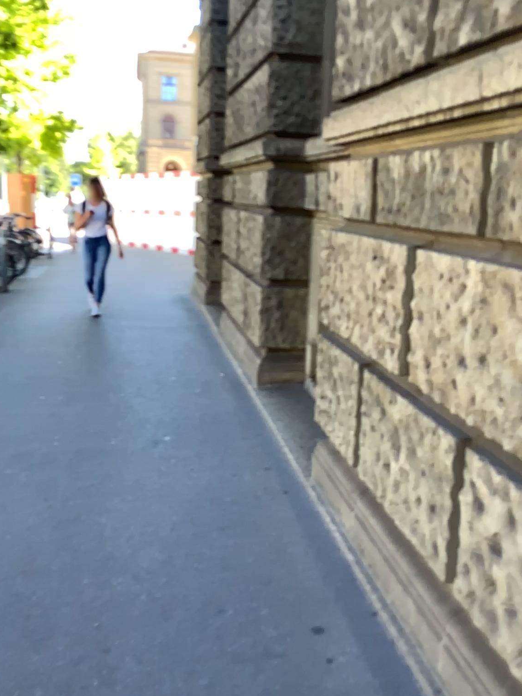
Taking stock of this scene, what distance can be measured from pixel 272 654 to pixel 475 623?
0.71 metres

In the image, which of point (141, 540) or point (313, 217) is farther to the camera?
point (313, 217)

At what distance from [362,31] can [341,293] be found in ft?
3.48

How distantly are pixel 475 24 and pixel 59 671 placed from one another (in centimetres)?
223

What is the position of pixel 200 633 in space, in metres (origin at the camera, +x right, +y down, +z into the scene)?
(-0.20, 0.95, 2.46)

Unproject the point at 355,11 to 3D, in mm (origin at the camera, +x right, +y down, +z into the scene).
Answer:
(385, -1377, 2935)

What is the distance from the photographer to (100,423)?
4555 mm

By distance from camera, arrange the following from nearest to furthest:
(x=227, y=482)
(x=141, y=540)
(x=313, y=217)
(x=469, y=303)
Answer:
(x=469, y=303)
(x=141, y=540)
(x=227, y=482)
(x=313, y=217)

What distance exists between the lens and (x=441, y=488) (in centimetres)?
215

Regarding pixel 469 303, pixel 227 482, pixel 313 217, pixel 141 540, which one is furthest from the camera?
pixel 313 217

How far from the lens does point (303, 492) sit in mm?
3573

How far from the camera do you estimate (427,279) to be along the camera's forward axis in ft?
7.31

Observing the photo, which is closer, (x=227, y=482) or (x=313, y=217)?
(x=227, y=482)

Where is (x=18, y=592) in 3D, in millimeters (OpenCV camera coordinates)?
(-888, 893, 2691)

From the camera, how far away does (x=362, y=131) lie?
9.08ft

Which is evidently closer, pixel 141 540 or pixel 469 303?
pixel 469 303

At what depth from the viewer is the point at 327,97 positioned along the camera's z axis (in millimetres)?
4732

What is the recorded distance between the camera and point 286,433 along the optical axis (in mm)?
4343

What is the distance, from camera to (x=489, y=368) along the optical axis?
6.08ft

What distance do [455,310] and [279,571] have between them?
53.3 inches

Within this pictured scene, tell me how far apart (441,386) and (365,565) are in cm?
93

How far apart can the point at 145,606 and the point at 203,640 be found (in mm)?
292

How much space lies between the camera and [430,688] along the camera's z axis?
2150 millimetres
